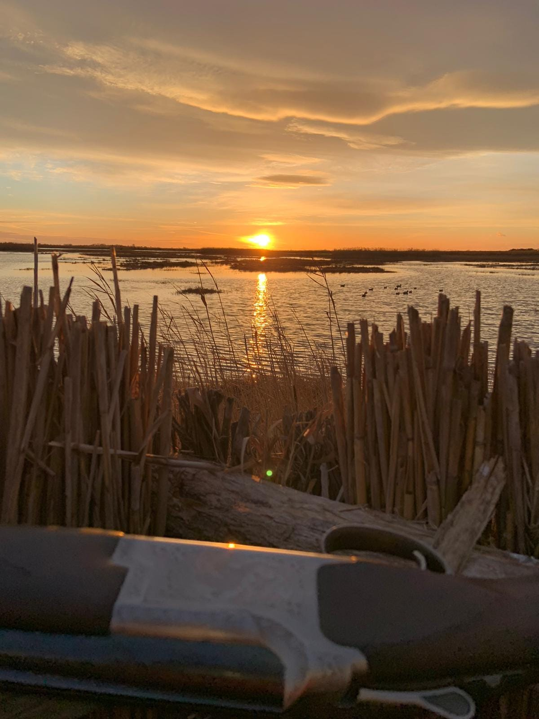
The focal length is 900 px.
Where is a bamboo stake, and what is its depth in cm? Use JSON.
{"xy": [165, 445], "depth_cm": 166.5}
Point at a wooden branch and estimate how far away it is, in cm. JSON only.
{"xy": [137, 456], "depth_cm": 161.3}
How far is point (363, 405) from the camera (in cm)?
176.2
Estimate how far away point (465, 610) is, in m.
1.24
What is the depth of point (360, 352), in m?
1.77
